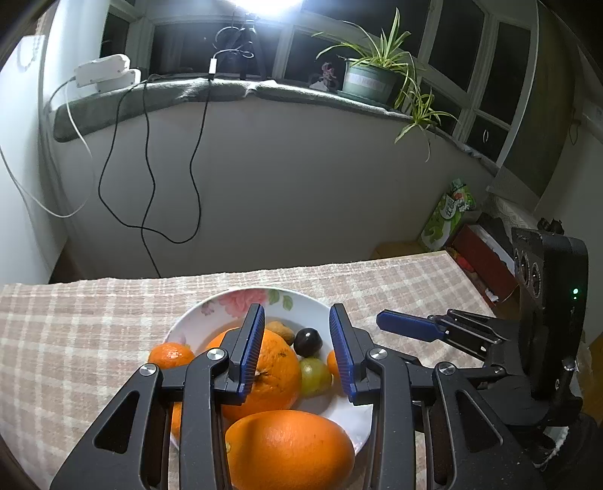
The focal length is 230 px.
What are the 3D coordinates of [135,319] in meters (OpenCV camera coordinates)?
(-0.167, 0.070, 0.188)

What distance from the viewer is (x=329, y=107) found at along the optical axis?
0.416 m

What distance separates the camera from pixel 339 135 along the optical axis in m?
0.467

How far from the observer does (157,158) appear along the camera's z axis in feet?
1.165

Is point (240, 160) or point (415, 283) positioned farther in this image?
point (240, 160)

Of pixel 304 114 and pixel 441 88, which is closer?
pixel 304 114

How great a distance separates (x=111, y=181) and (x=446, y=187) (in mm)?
1001

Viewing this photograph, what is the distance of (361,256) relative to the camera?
81.4 cm

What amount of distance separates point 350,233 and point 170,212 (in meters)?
0.514

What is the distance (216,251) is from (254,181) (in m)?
0.216

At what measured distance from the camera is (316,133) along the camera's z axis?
1.475ft

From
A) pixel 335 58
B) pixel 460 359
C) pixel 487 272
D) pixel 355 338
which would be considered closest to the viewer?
pixel 355 338

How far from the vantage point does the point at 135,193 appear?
0.378 metres

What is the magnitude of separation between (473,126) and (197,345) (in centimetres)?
230.4

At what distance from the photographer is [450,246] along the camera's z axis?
0.758 m

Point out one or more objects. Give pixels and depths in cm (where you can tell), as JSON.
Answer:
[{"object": "dark plum", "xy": [307, 341], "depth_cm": 18.6}, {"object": "brown fruit", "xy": [283, 331]}, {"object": "green fruit", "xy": [314, 375], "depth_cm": 16.2}, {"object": "potted plant", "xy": [369, 78], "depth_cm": 43.3}, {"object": "white floral plate", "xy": [301, 301], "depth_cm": 21.7}]

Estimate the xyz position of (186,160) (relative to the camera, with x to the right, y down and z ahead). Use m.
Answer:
(-0.214, -0.175, 0.387)

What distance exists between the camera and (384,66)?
0.401 m
